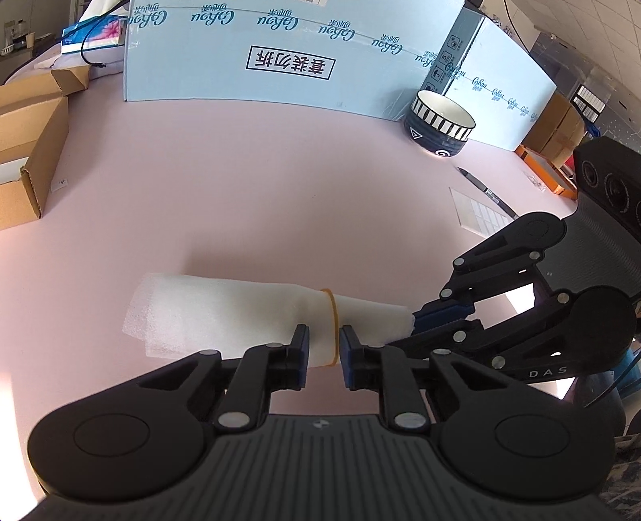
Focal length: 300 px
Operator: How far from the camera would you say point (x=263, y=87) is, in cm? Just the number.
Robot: 38.0
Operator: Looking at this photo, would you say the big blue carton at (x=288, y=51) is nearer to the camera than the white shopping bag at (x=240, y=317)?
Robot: no
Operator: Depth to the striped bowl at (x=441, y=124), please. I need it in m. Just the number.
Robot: 0.401
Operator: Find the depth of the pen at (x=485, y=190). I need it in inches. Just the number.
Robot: 17.4
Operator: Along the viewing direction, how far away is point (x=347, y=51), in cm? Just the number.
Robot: 36.9
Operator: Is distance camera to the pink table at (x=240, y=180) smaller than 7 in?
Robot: no
